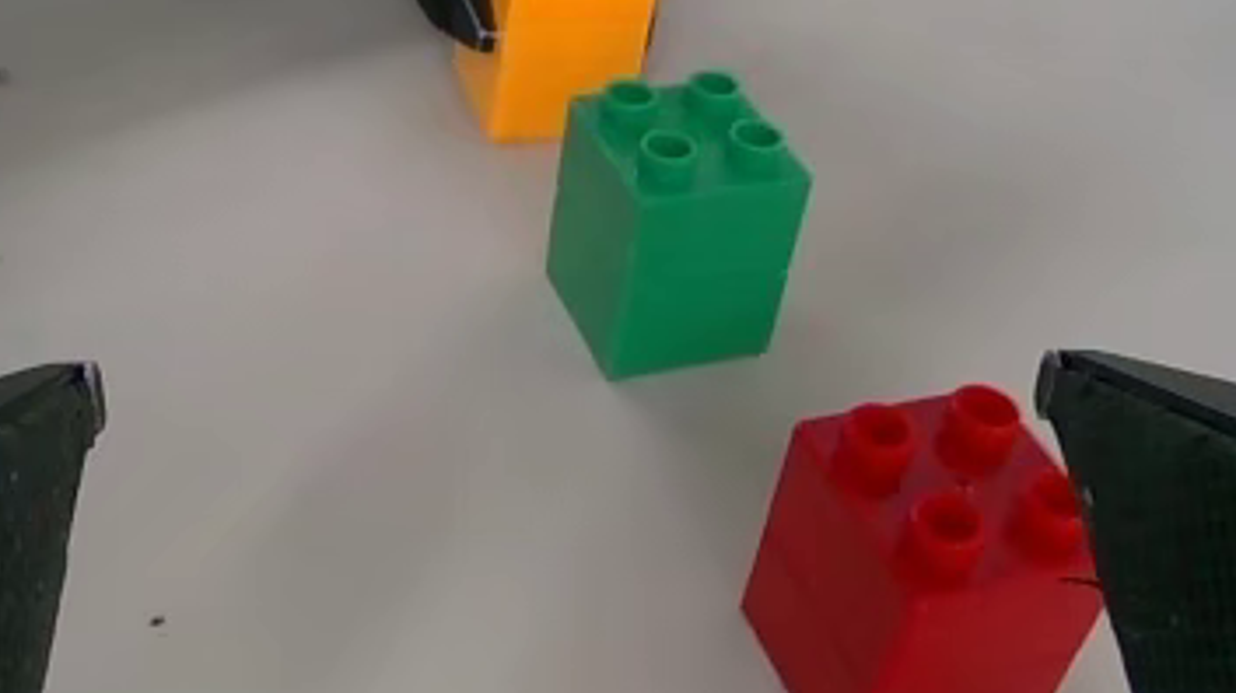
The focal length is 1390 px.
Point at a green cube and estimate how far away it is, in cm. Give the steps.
Position in the image: (681, 208)
Edges: (662, 87), (693, 362)
Span in the image = sqrt((693 - 662)^2 + (362 - 87)^2) = 277 px
Real span ≈ 4.7 cm
Distance = focal length * real span / span in the image = 1390 * 4.7 / 277 = 23.6 cm
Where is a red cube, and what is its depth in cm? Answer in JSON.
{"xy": [922, 593], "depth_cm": 15.8}
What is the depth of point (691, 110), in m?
0.23
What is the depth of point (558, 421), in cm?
22.9
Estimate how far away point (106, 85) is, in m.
0.29
